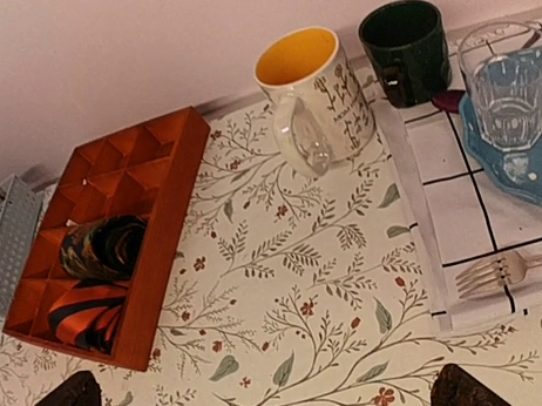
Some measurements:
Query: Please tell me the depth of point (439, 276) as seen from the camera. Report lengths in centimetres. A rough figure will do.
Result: 30 cm
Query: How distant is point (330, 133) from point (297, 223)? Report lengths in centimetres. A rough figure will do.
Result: 10 cm
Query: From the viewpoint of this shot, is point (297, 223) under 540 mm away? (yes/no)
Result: Yes
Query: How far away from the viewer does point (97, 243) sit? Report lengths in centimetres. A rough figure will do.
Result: 38 cm
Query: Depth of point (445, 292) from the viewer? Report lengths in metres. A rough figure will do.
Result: 0.29 m
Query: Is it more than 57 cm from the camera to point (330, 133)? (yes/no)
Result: No
